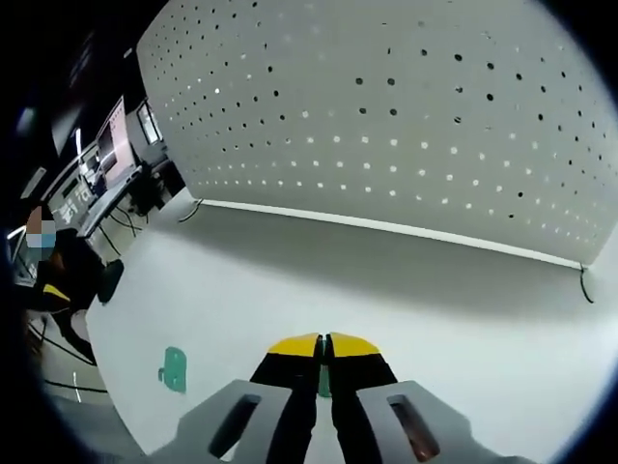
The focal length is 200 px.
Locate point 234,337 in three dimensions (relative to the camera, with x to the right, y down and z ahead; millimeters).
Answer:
(-79, 90, 157)

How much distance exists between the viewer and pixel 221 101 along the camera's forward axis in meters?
0.17

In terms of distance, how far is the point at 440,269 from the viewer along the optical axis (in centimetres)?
17.1

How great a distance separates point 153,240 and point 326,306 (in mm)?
368

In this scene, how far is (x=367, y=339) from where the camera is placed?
142mm

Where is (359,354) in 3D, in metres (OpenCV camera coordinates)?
(0.018, 0.054, 0.082)

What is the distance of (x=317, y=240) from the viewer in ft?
0.75

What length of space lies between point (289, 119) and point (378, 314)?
0.625 feet

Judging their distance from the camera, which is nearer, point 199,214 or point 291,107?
point 291,107

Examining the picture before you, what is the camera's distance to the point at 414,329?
139 millimetres

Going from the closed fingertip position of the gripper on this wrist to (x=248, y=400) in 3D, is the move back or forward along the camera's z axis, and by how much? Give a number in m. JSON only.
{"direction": "back", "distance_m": 0.079}

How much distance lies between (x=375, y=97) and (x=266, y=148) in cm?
12.6

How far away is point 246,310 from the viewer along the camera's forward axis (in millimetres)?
176

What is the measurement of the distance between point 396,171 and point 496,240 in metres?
0.14

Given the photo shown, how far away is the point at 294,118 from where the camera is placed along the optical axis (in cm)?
16.5

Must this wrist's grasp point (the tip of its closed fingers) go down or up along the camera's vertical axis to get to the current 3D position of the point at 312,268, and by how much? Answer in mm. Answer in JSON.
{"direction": "up", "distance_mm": 25}

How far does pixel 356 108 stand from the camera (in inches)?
5.47

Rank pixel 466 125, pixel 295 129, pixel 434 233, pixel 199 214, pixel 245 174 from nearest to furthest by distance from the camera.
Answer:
pixel 466 125 → pixel 295 129 → pixel 434 233 → pixel 245 174 → pixel 199 214

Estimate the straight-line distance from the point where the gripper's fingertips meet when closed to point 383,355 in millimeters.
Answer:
48

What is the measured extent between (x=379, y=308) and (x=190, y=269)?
233 mm

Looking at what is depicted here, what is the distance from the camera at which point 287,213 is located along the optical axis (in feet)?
0.88

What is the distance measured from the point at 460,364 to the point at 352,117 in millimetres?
216

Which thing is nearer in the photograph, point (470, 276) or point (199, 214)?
point (470, 276)

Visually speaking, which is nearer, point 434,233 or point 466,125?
point 466,125

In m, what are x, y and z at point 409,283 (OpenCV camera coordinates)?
(0.080, 0.041, 0.169)

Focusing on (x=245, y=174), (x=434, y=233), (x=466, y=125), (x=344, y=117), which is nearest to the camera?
(x=466, y=125)

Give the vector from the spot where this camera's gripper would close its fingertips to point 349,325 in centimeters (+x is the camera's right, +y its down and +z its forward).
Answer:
(1.1, 1.5, 2.6)
